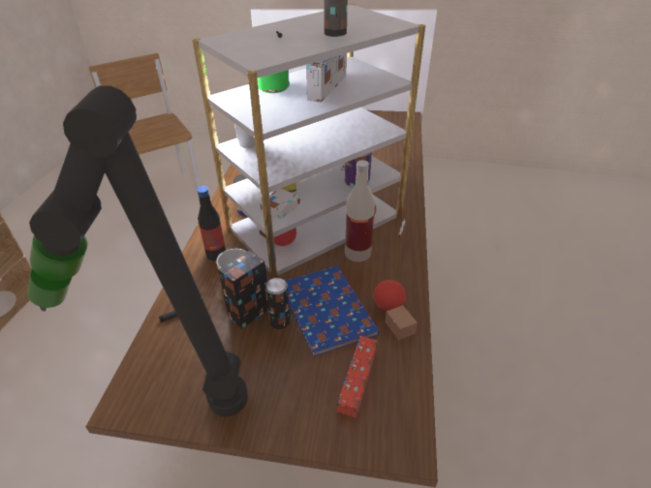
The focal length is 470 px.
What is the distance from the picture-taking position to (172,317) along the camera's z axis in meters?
1.17

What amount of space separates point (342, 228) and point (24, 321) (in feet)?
6.10

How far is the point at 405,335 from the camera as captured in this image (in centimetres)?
113.0

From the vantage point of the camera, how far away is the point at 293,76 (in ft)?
4.17

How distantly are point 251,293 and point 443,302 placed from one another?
4.961 feet

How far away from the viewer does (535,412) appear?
1942 mm

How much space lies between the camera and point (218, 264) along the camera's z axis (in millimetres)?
1198

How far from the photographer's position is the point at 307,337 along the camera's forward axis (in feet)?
3.67

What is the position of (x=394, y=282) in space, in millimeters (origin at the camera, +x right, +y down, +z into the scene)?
(173, 97, 1180)

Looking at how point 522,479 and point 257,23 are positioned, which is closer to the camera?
point 522,479

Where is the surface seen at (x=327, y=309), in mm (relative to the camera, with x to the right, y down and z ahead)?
(5, 167, 1185)

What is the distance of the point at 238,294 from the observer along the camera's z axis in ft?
3.55

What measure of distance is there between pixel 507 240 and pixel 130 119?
254.4cm

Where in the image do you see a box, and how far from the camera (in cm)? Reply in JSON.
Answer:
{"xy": [325, 76], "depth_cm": 112.1}

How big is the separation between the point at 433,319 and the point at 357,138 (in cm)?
130.2

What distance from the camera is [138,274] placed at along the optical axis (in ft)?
8.41

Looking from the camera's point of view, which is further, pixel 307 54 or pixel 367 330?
pixel 367 330

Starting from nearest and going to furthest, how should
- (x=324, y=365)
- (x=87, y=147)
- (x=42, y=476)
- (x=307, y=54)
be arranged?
(x=87, y=147), (x=307, y=54), (x=324, y=365), (x=42, y=476)
